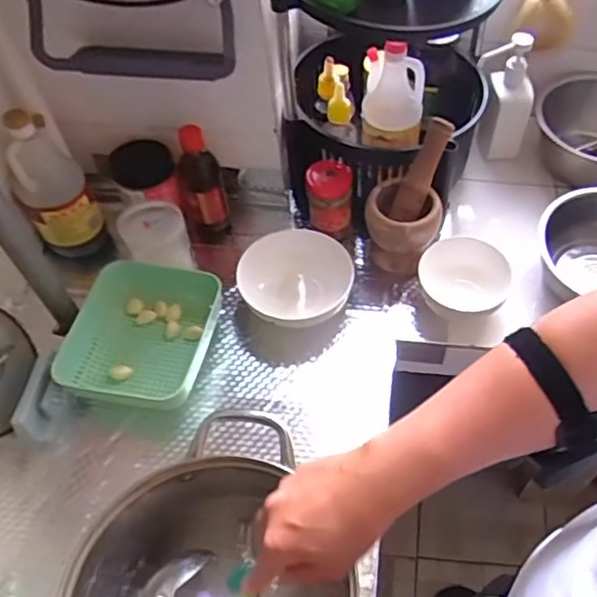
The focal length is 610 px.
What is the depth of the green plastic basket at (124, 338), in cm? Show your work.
Endpoints: (159, 266), (119, 404)
True size: about 18.5 cm
Apparent size = sqrt((159 - 119)^2 + (404 - 266)^2) = 144 px
Depth = focal length * true size / apparent size = 610 * 18.5 / 144 = 78.4 cm
